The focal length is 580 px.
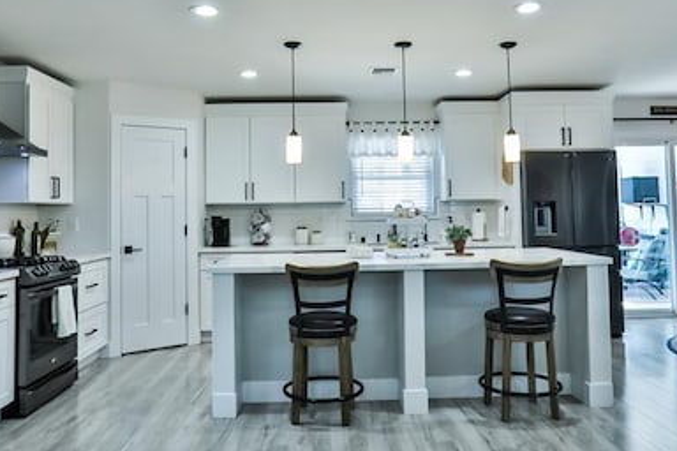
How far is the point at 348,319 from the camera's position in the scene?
350 centimetres

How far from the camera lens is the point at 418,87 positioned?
5.75m

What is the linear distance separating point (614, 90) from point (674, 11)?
2499 millimetres

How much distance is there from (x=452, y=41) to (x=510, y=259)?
165cm

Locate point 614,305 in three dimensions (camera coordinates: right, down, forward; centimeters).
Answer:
(267, 76, 570)

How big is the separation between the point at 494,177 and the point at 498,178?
41 mm

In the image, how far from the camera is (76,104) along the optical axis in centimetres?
526

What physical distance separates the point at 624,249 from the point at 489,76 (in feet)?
9.32

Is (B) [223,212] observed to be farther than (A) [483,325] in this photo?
Yes

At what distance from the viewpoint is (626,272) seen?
6.71 m

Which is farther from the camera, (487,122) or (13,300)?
(487,122)

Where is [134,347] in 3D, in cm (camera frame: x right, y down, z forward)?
(-187, 111, 537)

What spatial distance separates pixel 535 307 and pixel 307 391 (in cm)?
163

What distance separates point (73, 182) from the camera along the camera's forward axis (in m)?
5.24

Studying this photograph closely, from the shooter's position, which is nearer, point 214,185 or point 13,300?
point 13,300

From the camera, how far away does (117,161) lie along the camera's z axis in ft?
17.2

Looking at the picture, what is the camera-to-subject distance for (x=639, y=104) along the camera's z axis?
6.60 meters

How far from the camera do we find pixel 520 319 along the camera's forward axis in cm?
354

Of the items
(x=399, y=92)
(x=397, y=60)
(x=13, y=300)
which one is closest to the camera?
(x=13, y=300)

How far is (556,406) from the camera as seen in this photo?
3.61m

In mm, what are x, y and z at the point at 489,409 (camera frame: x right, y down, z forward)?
(958, 1163, 3788)

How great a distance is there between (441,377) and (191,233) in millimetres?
2886

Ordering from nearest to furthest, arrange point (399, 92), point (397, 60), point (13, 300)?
point (13, 300) → point (397, 60) → point (399, 92)
